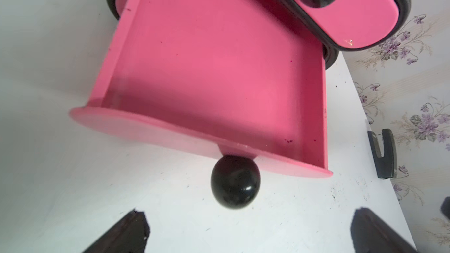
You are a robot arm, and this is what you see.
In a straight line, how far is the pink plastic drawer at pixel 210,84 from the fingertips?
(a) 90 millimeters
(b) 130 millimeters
(a)

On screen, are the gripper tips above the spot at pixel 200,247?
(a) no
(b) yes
(b)

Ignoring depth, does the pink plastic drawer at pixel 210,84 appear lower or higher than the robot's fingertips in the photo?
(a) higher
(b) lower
(a)

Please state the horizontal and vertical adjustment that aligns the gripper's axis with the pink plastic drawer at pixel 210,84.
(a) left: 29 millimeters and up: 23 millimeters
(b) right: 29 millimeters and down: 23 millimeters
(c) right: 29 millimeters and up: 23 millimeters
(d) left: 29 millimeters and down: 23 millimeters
(a)

